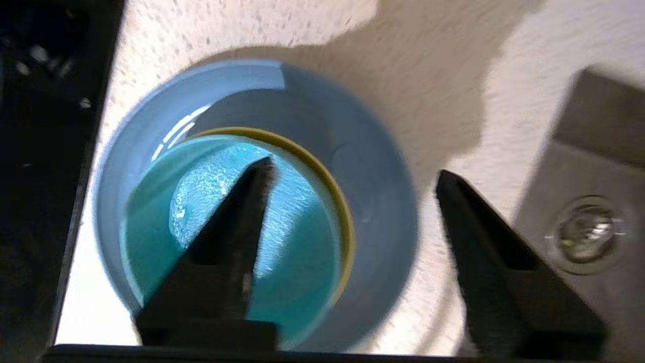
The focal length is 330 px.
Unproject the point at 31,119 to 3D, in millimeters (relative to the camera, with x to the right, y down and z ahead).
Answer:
(-177, -40, 198)

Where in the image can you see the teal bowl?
[297, 252]

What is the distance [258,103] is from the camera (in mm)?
197

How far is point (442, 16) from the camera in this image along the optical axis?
0.201 m

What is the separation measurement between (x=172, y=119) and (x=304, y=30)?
0.310 feet

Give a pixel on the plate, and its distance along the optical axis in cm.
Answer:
[373, 166], 20.4 cm

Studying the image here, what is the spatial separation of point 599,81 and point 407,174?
14.4cm

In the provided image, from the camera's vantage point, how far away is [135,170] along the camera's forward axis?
7.61 inches

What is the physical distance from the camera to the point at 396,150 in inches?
7.78

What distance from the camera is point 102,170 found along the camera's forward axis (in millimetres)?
182

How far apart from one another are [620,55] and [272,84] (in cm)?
22.4

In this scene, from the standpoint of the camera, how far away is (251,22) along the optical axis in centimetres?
19.5

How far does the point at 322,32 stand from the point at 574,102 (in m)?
0.171

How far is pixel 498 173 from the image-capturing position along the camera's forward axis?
0.216 meters

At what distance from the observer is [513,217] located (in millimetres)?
221

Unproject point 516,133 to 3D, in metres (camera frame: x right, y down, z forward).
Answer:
(0.127, -0.034, 0.214)
